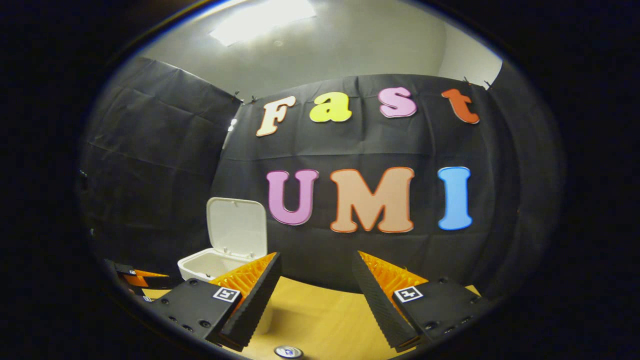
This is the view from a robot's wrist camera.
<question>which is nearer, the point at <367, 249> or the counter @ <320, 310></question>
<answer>The counter @ <320, 310> is closer to the camera.</answer>
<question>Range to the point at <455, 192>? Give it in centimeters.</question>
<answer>Looks like 48.3 cm.</answer>
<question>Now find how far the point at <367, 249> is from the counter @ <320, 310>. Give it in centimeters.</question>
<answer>I get 33.0 cm.</answer>
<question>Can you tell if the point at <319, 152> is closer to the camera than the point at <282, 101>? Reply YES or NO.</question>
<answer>YES</answer>
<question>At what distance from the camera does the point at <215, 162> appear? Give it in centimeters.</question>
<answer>I'd say 102.8 cm.</answer>
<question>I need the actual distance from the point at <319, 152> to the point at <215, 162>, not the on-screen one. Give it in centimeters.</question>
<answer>Best guess: 80.6 cm.</answer>
